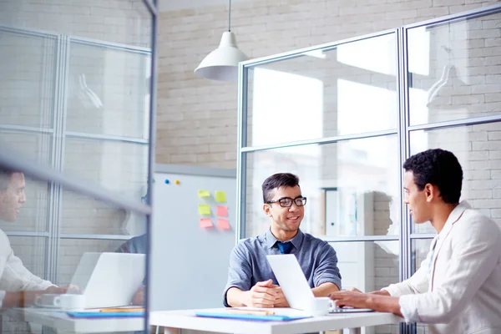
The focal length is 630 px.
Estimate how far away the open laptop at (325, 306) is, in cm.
219.7
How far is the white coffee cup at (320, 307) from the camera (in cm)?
207.8
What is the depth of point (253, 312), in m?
2.09
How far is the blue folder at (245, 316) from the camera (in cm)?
198.4
